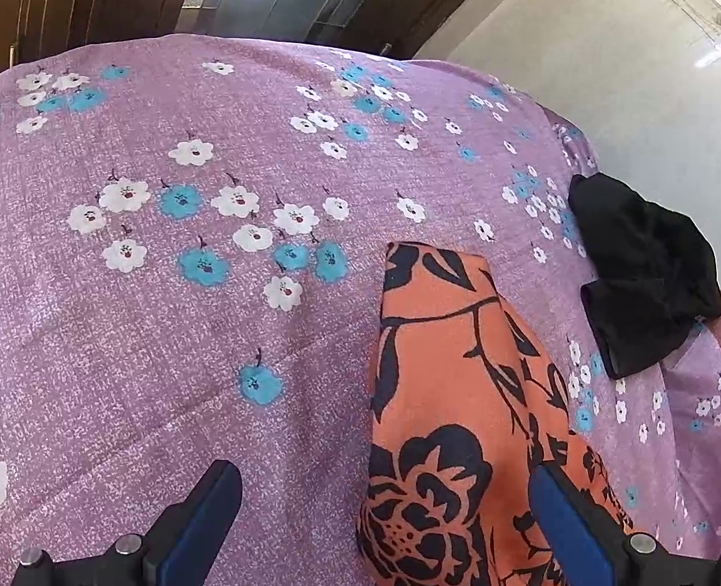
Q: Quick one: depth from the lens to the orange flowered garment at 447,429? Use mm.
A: 116 millimetres
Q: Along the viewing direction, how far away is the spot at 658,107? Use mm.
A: 546 millimetres
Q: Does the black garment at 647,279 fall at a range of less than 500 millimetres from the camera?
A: yes
